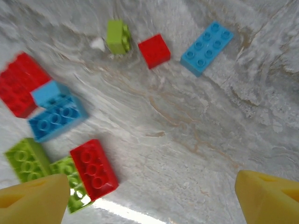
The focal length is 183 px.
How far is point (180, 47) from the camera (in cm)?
24.5
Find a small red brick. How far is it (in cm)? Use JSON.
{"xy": [154, 50], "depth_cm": 22.7}
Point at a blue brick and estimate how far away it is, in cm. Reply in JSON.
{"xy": [207, 41], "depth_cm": 22.3}
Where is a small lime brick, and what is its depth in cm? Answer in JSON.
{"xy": [118, 36], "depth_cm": 22.0}
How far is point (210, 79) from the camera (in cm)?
23.5
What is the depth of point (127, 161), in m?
0.229
